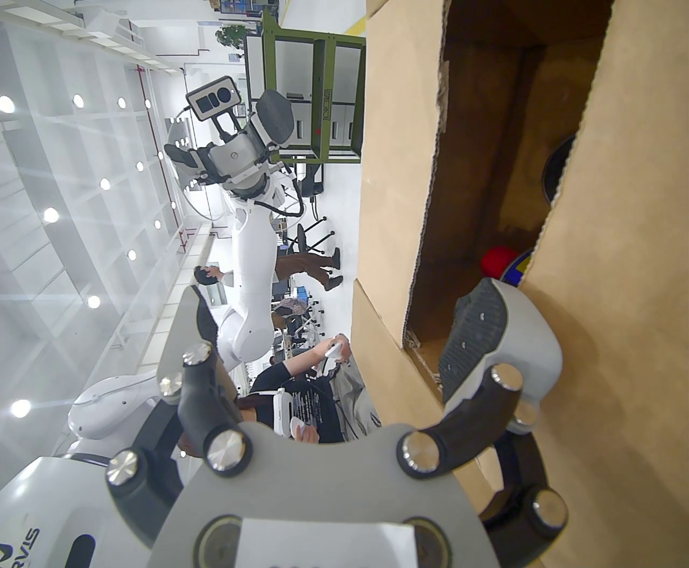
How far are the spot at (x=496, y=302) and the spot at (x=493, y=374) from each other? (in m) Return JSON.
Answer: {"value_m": 0.025}
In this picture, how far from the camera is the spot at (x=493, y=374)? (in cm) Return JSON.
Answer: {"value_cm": 6.9}
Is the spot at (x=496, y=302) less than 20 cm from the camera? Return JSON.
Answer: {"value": true}
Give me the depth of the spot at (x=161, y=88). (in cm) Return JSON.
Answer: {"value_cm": 557.1}
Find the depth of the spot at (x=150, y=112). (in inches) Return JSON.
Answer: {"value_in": 224.8}
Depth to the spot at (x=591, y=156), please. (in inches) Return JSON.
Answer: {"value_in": 2.7}
